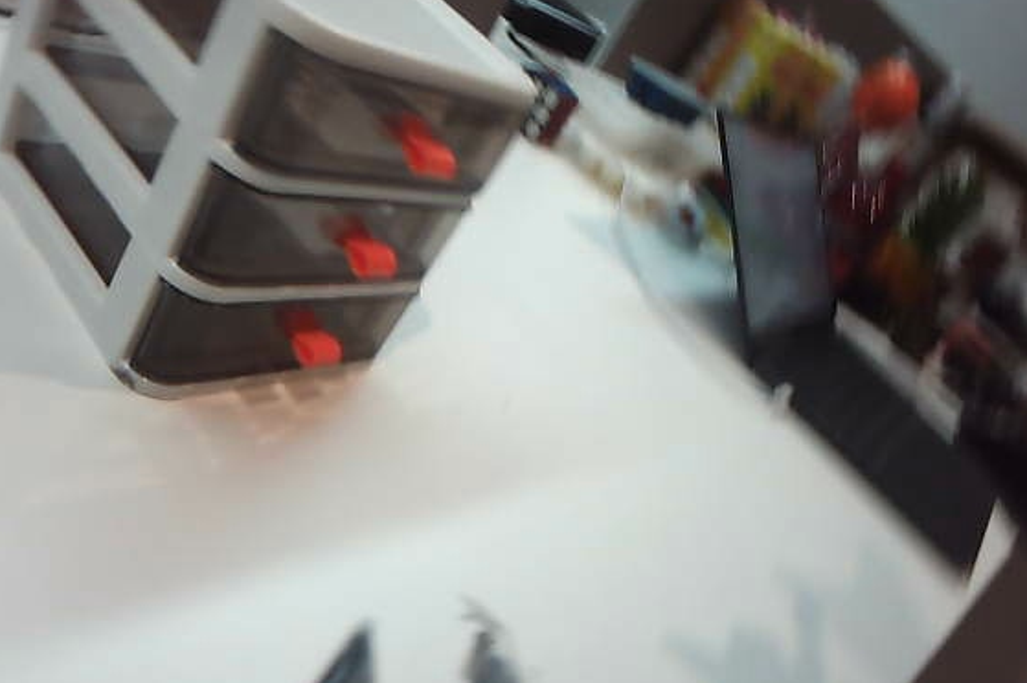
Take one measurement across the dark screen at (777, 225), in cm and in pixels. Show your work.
Actual size ≈ 19.6 cm
Edges: (767, 135), (789, 331)
Size in pixels = √((789 - 767)² + (331 - 135)²) = 197 px
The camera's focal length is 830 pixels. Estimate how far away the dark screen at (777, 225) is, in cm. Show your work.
Distance = focal length · actual size / size in pixels = 830 · 19.6 / 197 = 82.6 cm
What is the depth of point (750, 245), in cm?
76.4
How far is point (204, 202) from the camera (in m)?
0.28
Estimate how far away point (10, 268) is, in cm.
33.4
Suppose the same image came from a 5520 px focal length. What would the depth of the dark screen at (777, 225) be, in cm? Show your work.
Distance = focal length · actual size / size in pixels = 5520 · 19.6 / 197 = 549.2 cm
